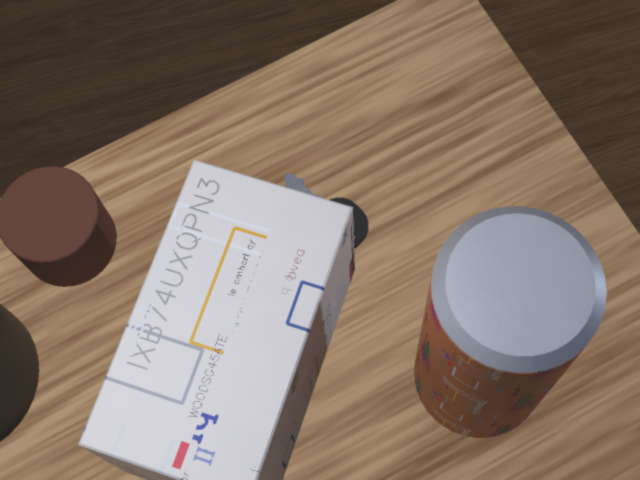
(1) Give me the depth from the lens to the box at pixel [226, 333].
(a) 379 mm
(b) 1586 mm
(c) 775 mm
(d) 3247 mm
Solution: (a)
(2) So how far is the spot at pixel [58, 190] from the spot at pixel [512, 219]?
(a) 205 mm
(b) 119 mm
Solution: (a)
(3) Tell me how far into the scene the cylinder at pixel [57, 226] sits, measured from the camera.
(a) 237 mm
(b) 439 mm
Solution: (b)
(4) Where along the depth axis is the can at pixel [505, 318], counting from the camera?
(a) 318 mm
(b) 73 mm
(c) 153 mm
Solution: (a)
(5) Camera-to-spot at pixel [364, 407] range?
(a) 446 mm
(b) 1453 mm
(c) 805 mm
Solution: (a)
